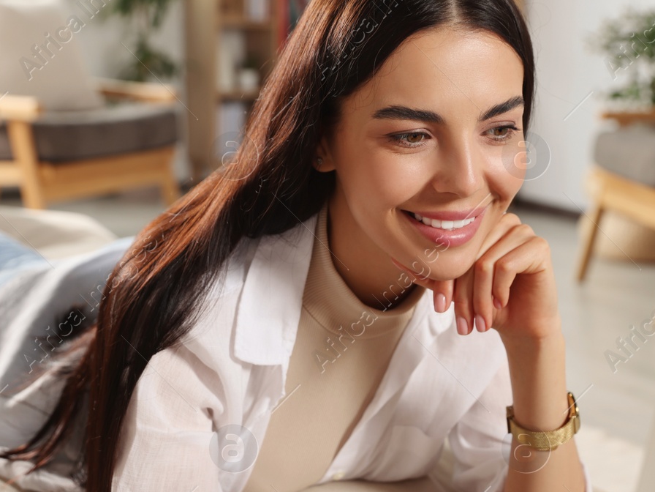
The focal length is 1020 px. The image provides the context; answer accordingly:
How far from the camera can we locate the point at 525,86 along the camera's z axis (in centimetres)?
106

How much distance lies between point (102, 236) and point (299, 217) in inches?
46.4

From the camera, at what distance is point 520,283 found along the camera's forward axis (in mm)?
1011

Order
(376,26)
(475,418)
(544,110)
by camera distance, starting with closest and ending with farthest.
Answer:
1. (376,26)
2. (475,418)
3. (544,110)

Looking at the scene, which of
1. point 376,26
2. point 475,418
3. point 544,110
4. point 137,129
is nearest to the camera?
point 376,26

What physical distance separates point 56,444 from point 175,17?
4493 mm

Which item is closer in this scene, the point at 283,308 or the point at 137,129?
the point at 283,308

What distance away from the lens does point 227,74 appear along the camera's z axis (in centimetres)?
531

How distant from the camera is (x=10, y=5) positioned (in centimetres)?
399

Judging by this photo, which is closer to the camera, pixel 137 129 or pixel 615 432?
pixel 615 432

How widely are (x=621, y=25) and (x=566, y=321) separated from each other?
1724 mm

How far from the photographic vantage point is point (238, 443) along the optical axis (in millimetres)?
1026

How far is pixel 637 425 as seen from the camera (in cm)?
230

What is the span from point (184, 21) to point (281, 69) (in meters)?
4.61

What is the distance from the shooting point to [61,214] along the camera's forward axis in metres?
2.28

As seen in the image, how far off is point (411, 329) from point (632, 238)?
3067 mm

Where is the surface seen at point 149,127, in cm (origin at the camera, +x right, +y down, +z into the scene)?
(-65, -43, 383)

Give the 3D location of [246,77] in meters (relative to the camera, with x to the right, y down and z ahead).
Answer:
(-0.41, -0.86, 5.30)

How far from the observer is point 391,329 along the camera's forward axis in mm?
1114

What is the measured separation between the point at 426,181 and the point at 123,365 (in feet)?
1.11

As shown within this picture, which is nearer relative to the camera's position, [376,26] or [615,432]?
[376,26]

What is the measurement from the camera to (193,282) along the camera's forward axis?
96 centimetres

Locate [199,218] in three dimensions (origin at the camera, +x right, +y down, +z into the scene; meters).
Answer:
(-0.13, -0.03, 1.02)
